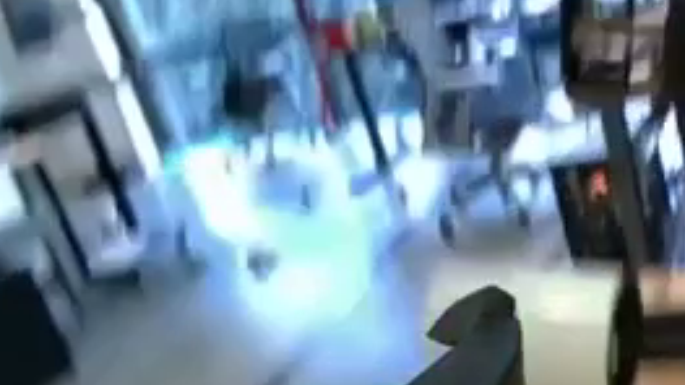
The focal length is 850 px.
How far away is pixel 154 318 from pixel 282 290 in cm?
54.9

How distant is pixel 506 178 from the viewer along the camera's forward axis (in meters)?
3.45

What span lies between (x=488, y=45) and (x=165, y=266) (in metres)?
1.79

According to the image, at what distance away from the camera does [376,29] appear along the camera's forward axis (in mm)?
4425

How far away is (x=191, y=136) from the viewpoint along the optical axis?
5.11 meters

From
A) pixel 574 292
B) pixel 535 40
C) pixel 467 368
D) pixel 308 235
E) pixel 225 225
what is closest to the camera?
pixel 467 368

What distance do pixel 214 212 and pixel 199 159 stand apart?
44.1 centimetres

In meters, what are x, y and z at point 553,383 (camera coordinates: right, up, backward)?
(0.148, -0.137, -0.582)

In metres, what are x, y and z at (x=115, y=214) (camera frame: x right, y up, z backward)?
(-1.042, -0.109, -4.382)

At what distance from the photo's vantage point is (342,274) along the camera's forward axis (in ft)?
11.71

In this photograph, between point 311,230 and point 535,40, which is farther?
point 311,230

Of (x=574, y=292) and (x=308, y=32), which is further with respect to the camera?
(x=308, y=32)

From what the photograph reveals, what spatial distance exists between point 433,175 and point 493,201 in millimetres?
526

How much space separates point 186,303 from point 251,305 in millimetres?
378

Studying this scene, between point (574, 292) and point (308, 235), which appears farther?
point (308, 235)

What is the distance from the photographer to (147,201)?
4.64 m

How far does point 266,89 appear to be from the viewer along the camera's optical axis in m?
4.89

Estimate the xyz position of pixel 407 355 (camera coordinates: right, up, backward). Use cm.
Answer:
(21.1, -51.9, -271.1)

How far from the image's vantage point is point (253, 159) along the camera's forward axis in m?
5.02

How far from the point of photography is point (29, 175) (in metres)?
3.89

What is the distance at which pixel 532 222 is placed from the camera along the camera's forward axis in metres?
3.38

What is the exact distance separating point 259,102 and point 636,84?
4606 mm

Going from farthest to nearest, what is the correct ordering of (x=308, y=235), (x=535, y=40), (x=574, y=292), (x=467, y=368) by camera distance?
(x=308, y=235) > (x=535, y=40) > (x=574, y=292) > (x=467, y=368)
